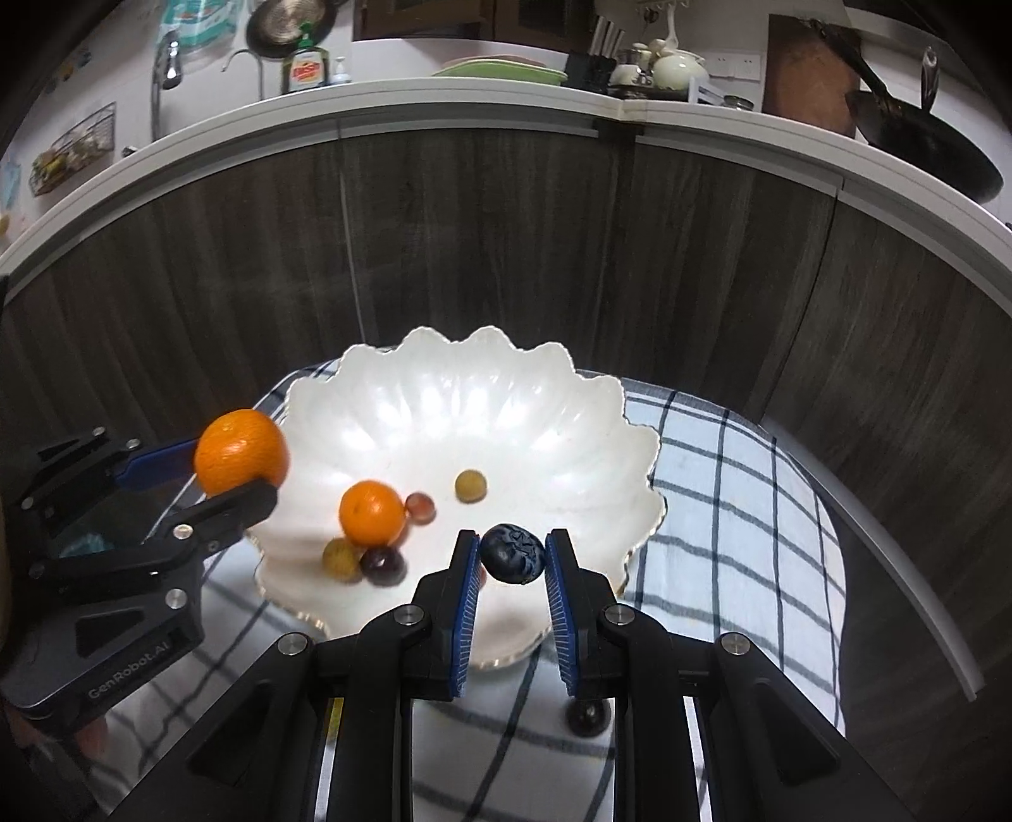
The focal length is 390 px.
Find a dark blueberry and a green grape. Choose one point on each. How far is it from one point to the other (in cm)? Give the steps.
Dark blueberry: at (512, 554), depth ≈ 11.2 cm
Green grape: at (470, 485), depth ≈ 27.3 cm
Gap in the image plane ≈ 2.9 cm
Depth gap = 27.3 - 11.2 = 16.1 cm
Straight-line distance = √(gap in the image plane² + depth gap²) = √(2.9² + 16.1²) = 16.4 cm
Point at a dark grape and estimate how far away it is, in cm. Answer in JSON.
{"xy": [381, 564], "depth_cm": 21.7}
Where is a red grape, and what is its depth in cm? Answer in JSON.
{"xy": [419, 508], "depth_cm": 25.3}
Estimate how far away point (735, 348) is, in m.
0.471
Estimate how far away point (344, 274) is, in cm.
46.8
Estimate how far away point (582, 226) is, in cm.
58.9
